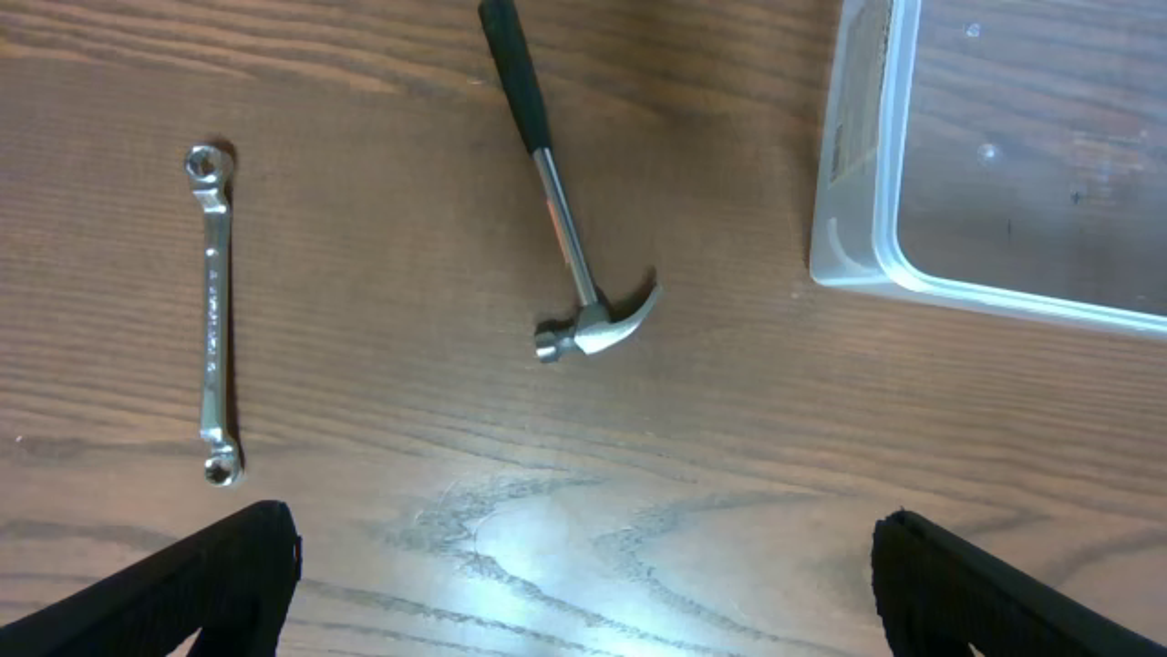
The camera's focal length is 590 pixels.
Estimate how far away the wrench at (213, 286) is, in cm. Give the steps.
Physical size ≈ 16.8 cm
Edge pixels: (208, 144), (220, 483)
Size in pixels = sqrt((220 - 208)^2 + (483 - 144)^2) = 339 px
Depth = focal length * physical size / size in pixels = 590 * 16.8 / 339 = 29.2 cm
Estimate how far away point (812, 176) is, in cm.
30.2
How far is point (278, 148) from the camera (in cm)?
29.7
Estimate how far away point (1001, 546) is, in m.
0.295
